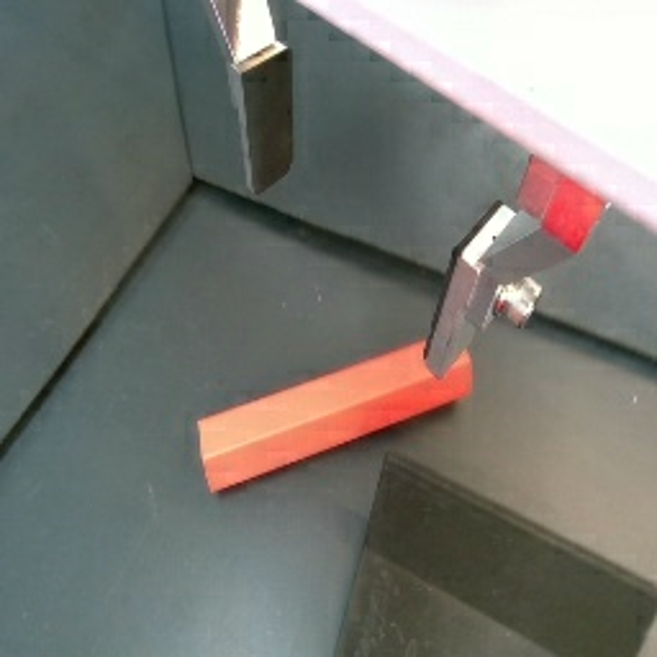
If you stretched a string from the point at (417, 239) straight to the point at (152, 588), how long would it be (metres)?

Estimated: 0.225 m.

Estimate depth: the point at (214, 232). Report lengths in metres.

0.313 m from the camera.

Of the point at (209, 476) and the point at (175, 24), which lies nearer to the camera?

The point at (209, 476) is the nearer one.

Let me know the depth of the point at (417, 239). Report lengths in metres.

It's about 0.280 m away.

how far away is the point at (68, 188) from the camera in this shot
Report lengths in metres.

Looks like 0.264 m.

